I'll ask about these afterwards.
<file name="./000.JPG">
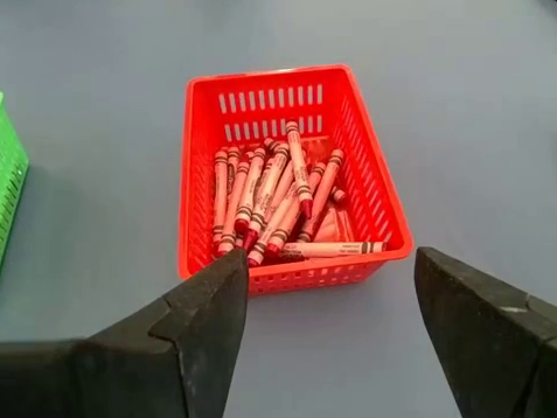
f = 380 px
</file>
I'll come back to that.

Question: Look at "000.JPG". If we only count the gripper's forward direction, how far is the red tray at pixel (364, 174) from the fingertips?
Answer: Roughly 5.0 inches ahead of the tips.

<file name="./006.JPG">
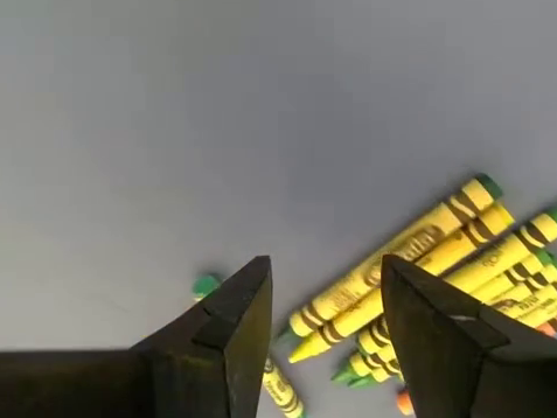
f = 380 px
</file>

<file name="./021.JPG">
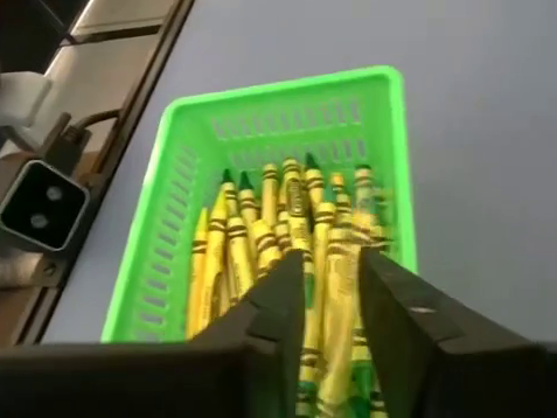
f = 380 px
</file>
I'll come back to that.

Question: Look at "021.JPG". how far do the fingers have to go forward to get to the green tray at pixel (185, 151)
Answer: About 3.5 inches.

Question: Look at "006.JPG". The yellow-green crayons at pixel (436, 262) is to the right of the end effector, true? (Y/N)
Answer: Y

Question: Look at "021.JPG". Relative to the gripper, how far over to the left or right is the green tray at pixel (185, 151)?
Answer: About 2.6 inches to the left, I think.

